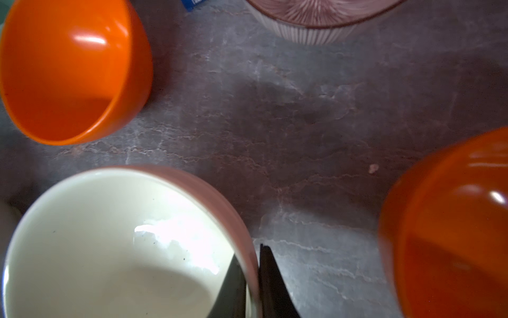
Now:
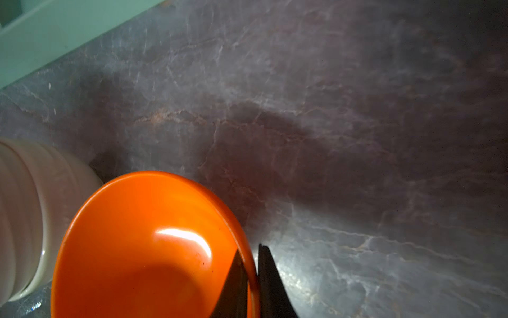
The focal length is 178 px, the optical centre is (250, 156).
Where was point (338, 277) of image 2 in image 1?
hidden
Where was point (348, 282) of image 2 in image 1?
hidden
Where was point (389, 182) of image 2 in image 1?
[264, 191]
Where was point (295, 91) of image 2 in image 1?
[188, 120]
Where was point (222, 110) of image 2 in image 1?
[132, 139]
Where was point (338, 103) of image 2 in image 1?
[221, 128]
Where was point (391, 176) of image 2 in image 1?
[265, 186]
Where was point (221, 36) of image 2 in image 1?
hidden
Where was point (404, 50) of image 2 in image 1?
[264, 83]
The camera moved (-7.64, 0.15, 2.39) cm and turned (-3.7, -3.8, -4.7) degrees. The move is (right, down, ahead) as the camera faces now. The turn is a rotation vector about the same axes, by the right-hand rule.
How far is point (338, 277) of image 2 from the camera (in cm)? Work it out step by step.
Match in image 1: hidden, so can't triangulate
Depth by eye ≈ 13.1 cm
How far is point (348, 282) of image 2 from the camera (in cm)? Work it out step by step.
Match in image 1: hidden, so can't triangulate
Depth by eye ≈ 13.0 cm
